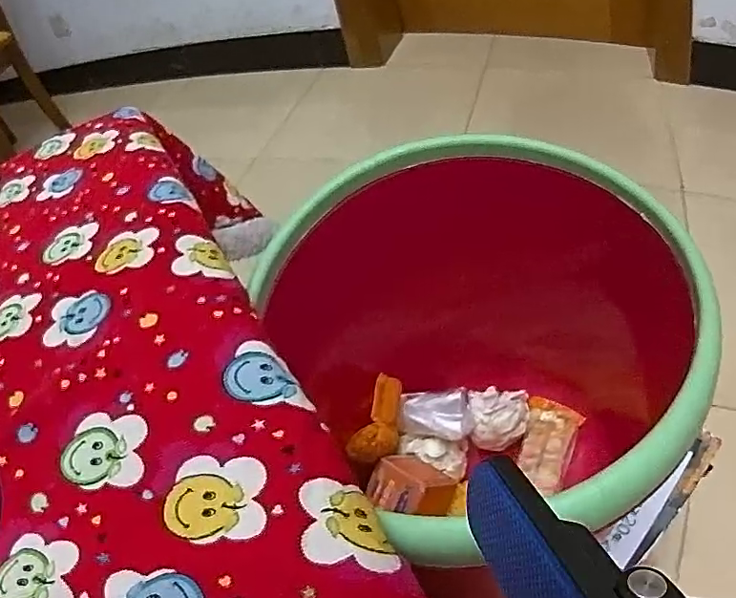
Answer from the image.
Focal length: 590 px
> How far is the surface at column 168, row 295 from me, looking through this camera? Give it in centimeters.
around 26.3 cm
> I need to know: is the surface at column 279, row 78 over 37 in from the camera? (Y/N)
Y
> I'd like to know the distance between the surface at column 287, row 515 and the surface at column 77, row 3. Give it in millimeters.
around 2153 mm
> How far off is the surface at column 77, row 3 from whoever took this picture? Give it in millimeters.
around 1731 mm
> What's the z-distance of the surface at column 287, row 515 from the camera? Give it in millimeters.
around 179 mm
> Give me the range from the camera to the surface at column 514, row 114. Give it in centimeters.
around 135.2 cm
